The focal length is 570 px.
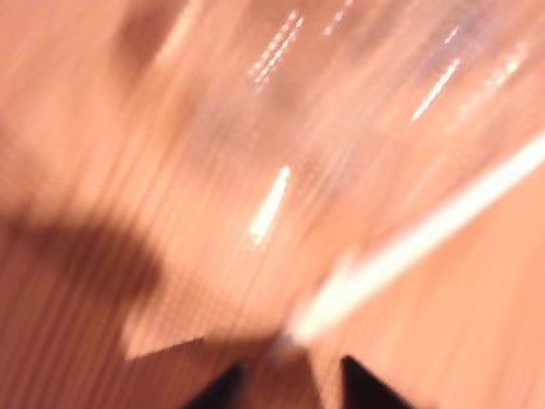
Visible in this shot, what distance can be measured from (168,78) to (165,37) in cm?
1.7

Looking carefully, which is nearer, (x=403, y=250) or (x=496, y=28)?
(x=403, y=250)

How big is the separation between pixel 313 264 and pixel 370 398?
78mm

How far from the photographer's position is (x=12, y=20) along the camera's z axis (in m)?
0.200

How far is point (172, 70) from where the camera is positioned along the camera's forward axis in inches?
7.98

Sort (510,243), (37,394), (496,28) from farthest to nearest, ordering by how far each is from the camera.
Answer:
(496,28) > (510,243) > (37,394)

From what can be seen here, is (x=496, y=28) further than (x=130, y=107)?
Yes

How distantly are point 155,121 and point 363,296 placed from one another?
8.9 cm

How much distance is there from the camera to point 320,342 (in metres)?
0.172

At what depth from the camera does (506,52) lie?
233 mm

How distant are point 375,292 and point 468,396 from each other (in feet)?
0.139

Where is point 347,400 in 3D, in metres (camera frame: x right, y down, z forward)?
(0.015, 0.040, 0.115)

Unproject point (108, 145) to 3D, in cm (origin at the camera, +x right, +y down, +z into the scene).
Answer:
(-5.2, -1.9, 18.7)

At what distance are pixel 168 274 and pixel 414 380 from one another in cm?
8.2

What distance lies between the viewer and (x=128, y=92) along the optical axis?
0.196m

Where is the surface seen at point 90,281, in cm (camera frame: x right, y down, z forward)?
(-5.3, 2.3, 16.8)

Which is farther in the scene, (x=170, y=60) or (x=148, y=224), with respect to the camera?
(x=170, y=60)

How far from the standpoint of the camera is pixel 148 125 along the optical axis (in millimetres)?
192

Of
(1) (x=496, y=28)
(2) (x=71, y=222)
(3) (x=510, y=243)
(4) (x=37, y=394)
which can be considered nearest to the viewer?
(4) (x=37, y=394)

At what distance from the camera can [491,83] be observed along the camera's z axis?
22.5 cm

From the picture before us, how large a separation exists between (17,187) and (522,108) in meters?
0.181

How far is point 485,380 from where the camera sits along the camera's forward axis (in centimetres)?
17.6

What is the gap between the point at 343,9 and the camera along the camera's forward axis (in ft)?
0.745
